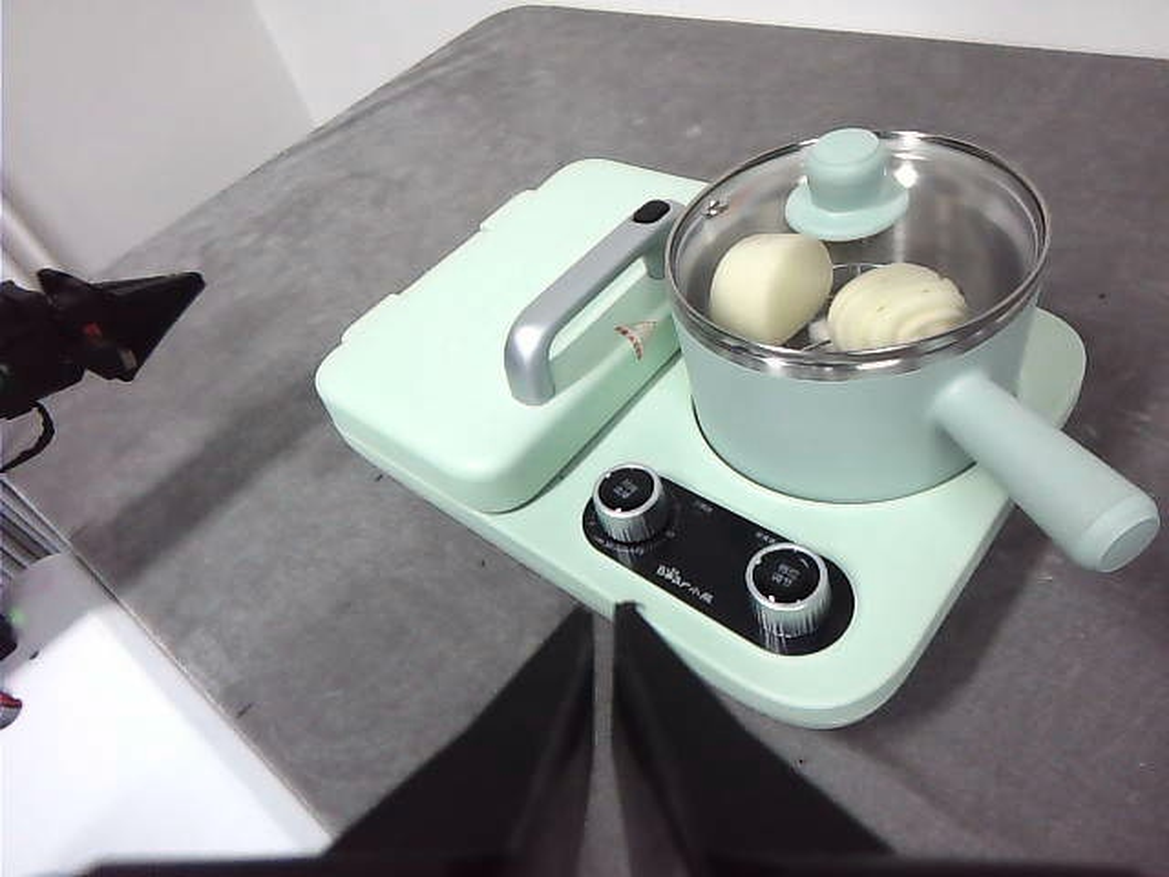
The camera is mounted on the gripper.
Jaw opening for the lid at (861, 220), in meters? 0.102 m or so.
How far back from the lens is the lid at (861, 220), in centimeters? Depth: 33.5 cm.
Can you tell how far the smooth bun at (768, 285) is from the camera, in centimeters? 38.1 cm, roughly.
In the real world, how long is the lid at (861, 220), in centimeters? Somewhere around 15.5 cm.
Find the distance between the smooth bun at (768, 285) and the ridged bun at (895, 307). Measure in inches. Roughly 2.3 in in a straight line.
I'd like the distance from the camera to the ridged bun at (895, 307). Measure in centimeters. Its depth is about 35.5 cm.
